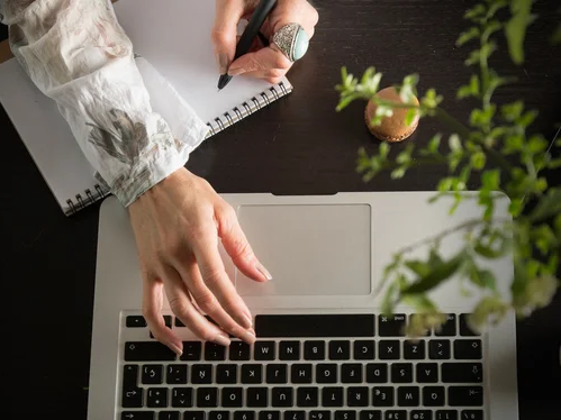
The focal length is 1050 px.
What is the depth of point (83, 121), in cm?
83.4
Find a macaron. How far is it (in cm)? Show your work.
Location: (390, 122)
Endpoints: (376, 94), (405, 138)
Apparent size = sqrt((405 - 376)**2 + (138 - 94)**2) = 53 px
Physical size ~ 4.2 cm
Depth = focal length * physical size / apparent size = 1050 * 4.2 / 53 = 83.2 cm
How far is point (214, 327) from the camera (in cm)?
80.2
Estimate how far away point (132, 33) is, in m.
0.878
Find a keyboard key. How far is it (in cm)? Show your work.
Location: (315, 326)
Endpoints: (254, 326), (373, 325)
Apparent size = sqrt((373 - 254)**2 + (326 - 325)**2) = 119 px
Physical size ~ 9.1 cm
Depth = focal length * physical size / apparent size = 1050 * 9.1 / 119 = 80.3 cm
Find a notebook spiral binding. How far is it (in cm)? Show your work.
Location: (213, 129)
Endpoints: (64, 212), (289, 87)
Apparent size = sqrt((289 - 64)**2 + (212 - 87)**2) = 257 px
Physical size ~ 21.0 cm
Depth = focal length * physical size / apparent size = 1050 * 21.0 / 257 = 85.8 cm
